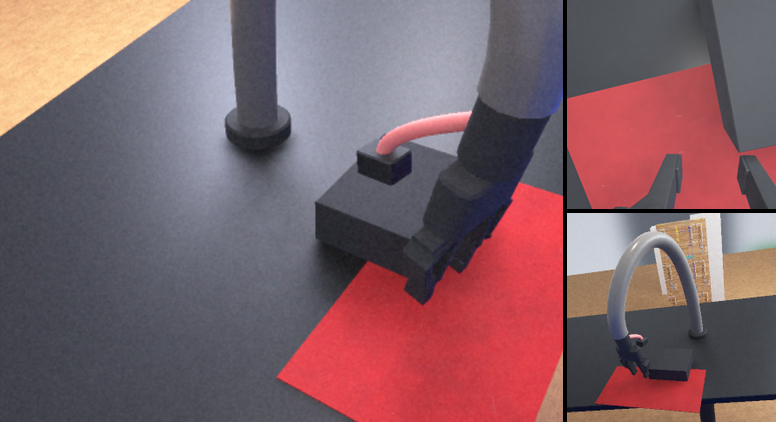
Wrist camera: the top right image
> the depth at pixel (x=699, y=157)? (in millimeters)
About 135 millimeters.
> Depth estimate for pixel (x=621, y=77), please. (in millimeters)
About 142 millimeters.
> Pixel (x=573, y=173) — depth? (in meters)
About 0.17 meters.
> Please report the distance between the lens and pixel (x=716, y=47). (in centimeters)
About 7 centimeters.
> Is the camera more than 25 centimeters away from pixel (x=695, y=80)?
No.
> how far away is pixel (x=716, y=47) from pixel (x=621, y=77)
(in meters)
About 0.10 meters.
